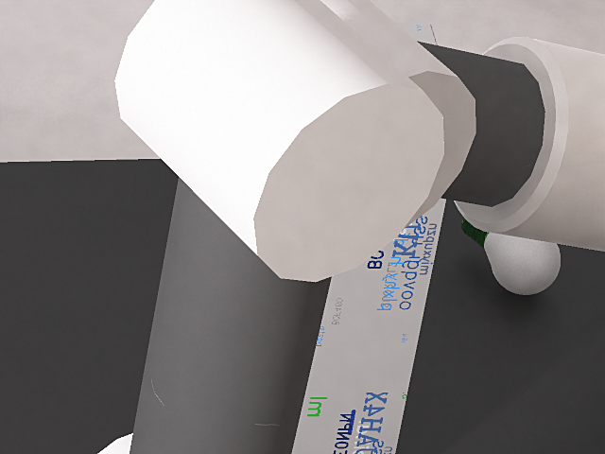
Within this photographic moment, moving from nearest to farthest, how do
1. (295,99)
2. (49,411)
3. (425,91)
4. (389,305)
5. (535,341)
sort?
1. (295,99)
2. (425,91)
3. (389,305)
4. (49,411)
5. (535,341)

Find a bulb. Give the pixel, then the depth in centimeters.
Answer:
(518, 260), 121.5 centimeters

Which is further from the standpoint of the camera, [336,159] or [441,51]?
[441,51]

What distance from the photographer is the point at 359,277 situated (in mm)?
1035

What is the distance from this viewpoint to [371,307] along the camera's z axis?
3.431ft

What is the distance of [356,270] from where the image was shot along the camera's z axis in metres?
1.032

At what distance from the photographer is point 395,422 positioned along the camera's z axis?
1087 millimetres

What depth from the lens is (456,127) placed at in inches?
32.97

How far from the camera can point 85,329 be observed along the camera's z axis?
1.176m

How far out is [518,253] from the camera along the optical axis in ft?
3.989

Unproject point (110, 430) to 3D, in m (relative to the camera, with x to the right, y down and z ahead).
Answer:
(-0.084, 0.089, 1.125)

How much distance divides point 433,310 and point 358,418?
0.147 m

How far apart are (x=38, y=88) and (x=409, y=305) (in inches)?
56.16

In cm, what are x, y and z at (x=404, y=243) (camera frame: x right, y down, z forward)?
(4.0, 0.7, 102.7)

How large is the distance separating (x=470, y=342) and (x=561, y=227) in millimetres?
325

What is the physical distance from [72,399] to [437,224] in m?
0.207

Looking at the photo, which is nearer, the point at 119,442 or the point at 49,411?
the point at 119,442

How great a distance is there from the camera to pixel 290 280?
2.466 feet
